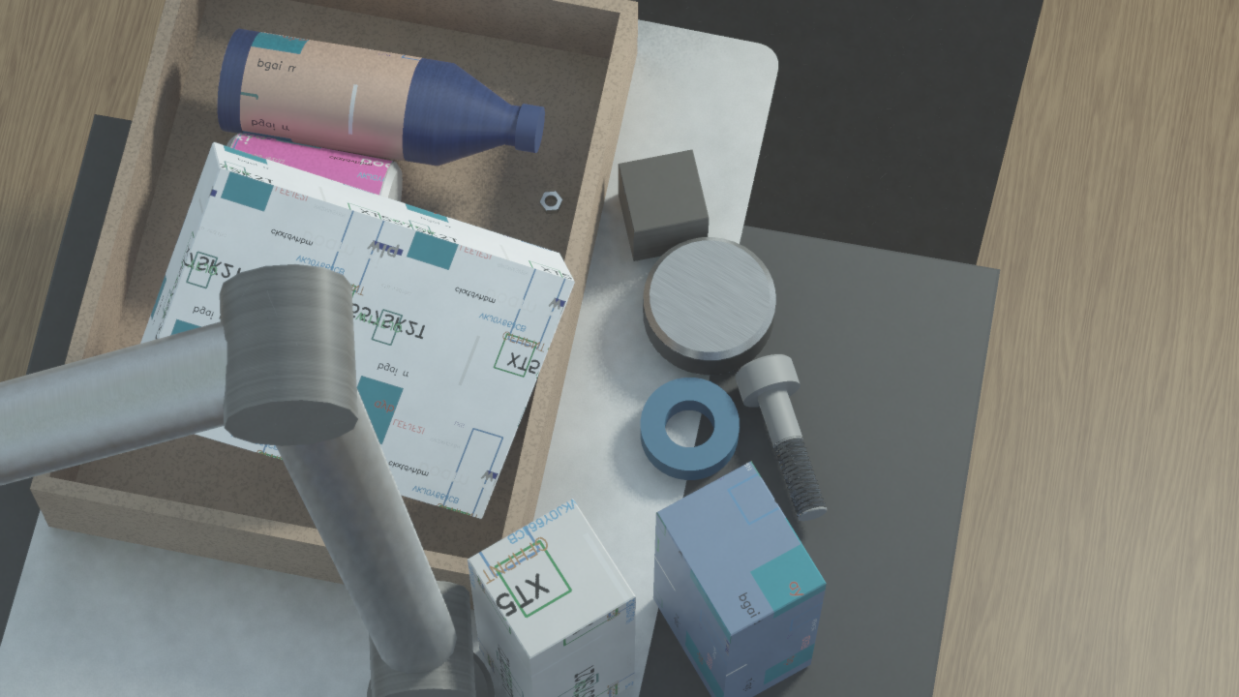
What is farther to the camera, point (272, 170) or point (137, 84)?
point (137, 84)

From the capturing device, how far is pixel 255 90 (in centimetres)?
220.8

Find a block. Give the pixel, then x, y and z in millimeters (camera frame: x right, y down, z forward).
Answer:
[661, 202], at (27, -93, 2221)

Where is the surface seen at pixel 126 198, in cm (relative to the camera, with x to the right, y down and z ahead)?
(-31.2, -9.5, 219.4)

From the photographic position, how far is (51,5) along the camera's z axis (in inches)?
131.90

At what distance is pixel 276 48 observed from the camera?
87.21 inches

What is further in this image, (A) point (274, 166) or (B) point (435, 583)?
(A) point (274, 166)

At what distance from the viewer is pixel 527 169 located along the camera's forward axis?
89.75 inches

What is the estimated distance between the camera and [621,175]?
2227mm

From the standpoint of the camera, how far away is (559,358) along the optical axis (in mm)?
2166

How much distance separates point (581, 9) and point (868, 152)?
68.2 centimetres

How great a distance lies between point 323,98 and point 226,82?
0.064 meters

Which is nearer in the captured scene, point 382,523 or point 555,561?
point 382,523

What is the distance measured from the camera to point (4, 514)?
219.8cm

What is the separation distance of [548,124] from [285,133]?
18.2 cm

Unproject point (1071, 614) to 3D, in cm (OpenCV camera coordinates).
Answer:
(40.8, 24.0, 313.2)

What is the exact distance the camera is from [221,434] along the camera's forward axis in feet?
6.818

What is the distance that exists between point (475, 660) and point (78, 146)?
4.272 ft
